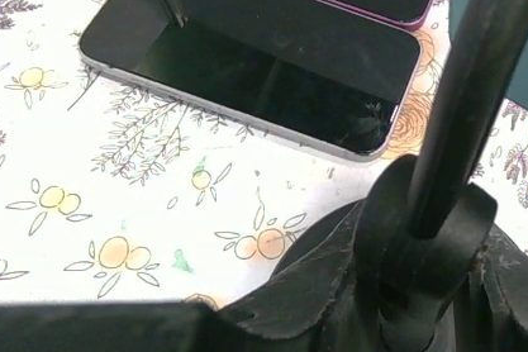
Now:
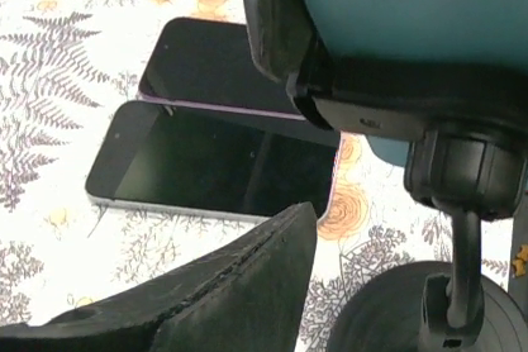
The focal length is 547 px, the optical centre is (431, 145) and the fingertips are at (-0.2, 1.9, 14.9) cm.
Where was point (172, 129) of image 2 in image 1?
out of view
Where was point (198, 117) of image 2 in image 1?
out of view
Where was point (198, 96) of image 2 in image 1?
out of view
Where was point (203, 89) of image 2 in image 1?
out of view
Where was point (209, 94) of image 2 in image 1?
out of view
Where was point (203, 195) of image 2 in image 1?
[224, 87]
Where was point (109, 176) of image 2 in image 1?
[112, 37]
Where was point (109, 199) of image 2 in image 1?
[106, 65]
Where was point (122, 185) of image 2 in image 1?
[125, 52]
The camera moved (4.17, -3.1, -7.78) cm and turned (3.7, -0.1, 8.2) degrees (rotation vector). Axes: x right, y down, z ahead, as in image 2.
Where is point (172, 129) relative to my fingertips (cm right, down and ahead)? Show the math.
Match in image 1: out of view, so can't triangulate
Estimated depth ≈ 34.3 cm
Right of the camera ≈ -16.4 cm
Down from the camera ≈ -1.0 cm
Offset = (right, down, depth) − fingertips = (-16.4, -1.0, 34.3) − (-0.2, 1.9, 14.9) = (-16.2, -2.9, 19.4) cm
Between the fingers? no
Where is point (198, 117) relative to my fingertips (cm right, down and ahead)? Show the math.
Match in image 1: out of view, so can't triangulate
Estimated depth ≈ 34.9 cm
Right of the camera = (x − centre x) × depth / focal length = (198 − 431) × 34.9 / 547 = -14.9 cm
Down from the camera = (y − centre y) × depth / focal length = (117 − 145) × 34.9 / 547 = -1.8 cm
Offset = (right, down, depth) − fingertips = (-14.9, -1.8, 34.9) − (-0.2, 1.9, 14.9) = (-14.7, -3.7, 20.0) cm
Between the fingers? no
